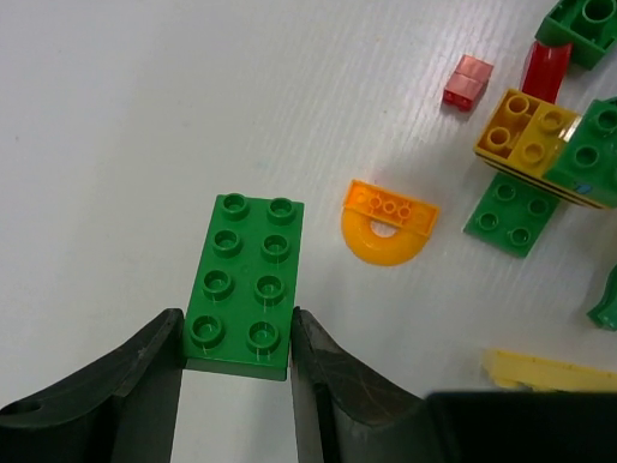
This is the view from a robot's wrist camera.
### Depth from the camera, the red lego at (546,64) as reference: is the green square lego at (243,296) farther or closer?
closer

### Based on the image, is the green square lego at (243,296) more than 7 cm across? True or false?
False.

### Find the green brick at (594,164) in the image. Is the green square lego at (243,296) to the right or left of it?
left

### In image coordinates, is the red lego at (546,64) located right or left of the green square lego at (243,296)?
right

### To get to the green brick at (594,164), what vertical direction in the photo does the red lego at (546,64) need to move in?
down

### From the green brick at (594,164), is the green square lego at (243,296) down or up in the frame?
down

